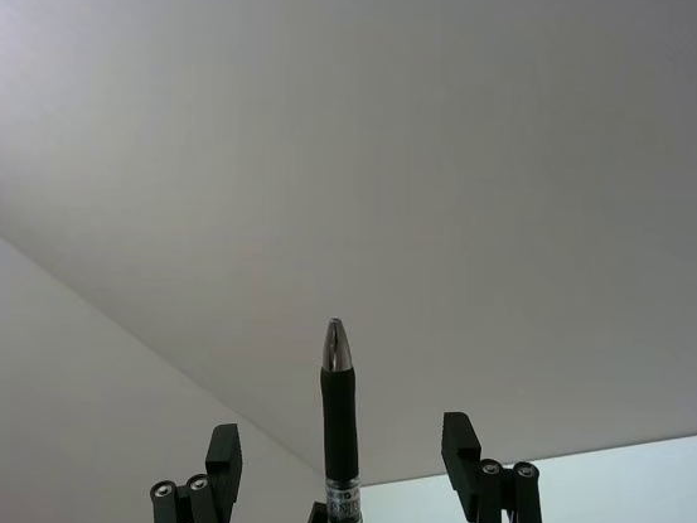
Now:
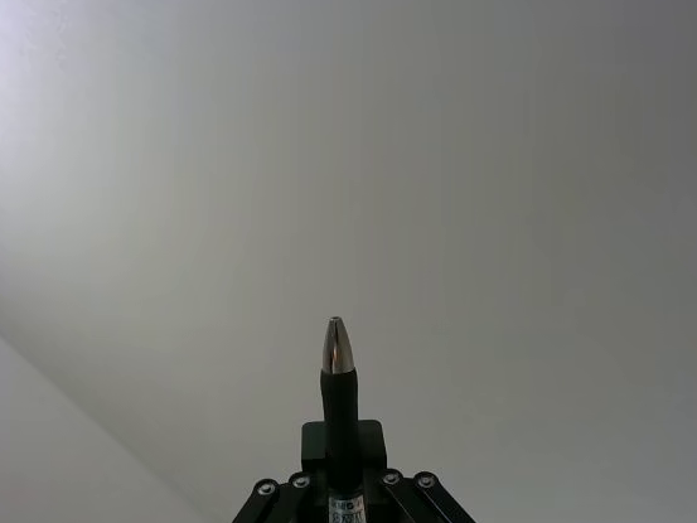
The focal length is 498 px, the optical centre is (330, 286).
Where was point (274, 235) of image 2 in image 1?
[274, 88]
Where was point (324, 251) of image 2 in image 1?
[332, 99]
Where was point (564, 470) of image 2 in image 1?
[611, 328]
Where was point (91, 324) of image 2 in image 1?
[103, 227]
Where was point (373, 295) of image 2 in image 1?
[391, 146]
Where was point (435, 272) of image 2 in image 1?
[461, 105]
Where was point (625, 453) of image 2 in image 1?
[683, 300]
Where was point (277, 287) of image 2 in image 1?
[286, 153]
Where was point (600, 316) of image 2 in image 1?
[661, 133]
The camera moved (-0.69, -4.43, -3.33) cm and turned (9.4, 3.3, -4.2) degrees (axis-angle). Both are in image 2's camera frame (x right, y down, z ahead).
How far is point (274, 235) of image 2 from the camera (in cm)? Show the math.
Match in image 1: (274, 88)
Lens distortion: small
With the camera's turn undone = (274, 88) rotated by (-9.4, -3.3, 4.2) degrees = (259, 172)
Parallax in y = 172 − 235 = -63 px
Pixels from centre = 172 − 286 = -114 px
Depth = (focal length × move down − pixels from centre × move ahead) / parallax = (498 × (-4.43) − (-114) × (-3.33)) / (-63) = (-2206.14 − 379.62) / (-63) = -2585.76 / (-63) = 41.0 cm
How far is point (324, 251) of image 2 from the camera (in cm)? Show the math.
Match in image 1: (332, 99)
Lens distortion: small
With the camera's turn undone = (332, 99) rotated by (-9.4, -3.3, 4.2) degrees = (314, 187)
Parallax in y = 187 − 251 = -64 px
Pixels from centre = 187 − 286 = -99 px
Depth = (focal length × move down − pixels from centre × move ahead) / parallax = (498 × (-4.43) − (-99) × (-3.33)) / (-64) = (-2206.14 − 329.67) / (-64) = -2535.81 / (-64) = 39.6 cm
